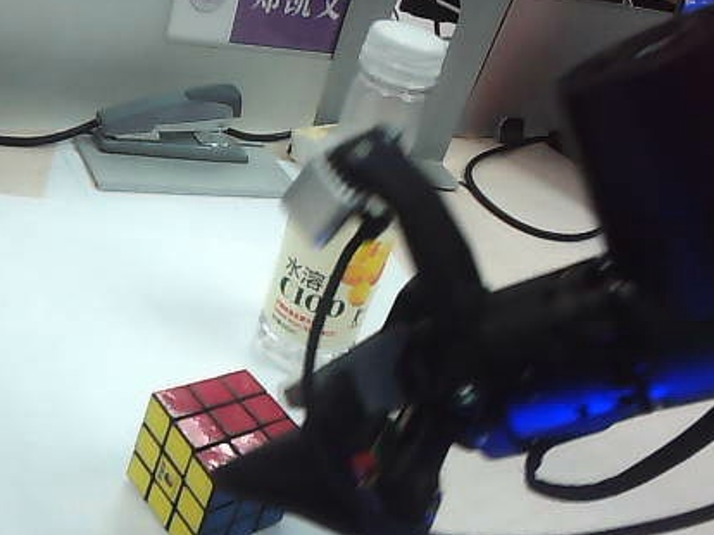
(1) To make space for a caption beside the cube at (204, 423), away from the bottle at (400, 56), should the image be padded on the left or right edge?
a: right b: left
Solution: b
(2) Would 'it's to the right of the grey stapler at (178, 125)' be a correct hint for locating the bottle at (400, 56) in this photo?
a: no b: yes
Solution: b
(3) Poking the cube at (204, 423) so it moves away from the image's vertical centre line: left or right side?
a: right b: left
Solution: a
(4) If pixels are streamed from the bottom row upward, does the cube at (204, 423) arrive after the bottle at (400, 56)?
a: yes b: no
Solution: b
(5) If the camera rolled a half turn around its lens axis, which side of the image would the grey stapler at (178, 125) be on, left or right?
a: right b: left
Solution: a
